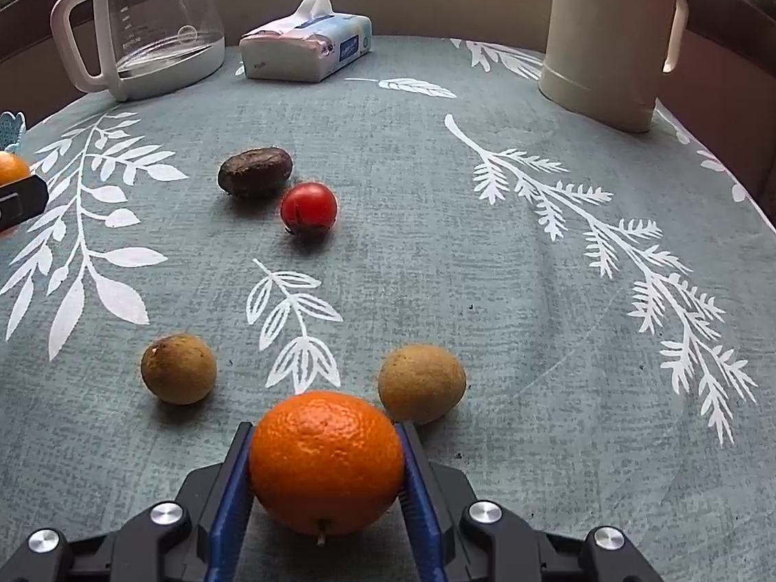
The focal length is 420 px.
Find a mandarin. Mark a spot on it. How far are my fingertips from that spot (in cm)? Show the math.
Where the fingertips would meet: pixel (329, 441), depth ≈ 12.9 cm
Mandarin: pixel (325, 462), depth ≈ 8.9 cm
Forward = object depth - fingertip depth = 8.9 - 12.9 = -4.0 cm
Right of the fingertips ≈ -0.1 cm
Down from the fingertips ≈ -0.6 cm
Straight-line distance = √(forward² + right² + down²) = √((-4.0)² + (-0.1)² + (-0.6)²) = 4.0 cm
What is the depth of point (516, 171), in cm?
22.9
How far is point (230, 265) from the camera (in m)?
0.198
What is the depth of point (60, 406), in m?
0.149
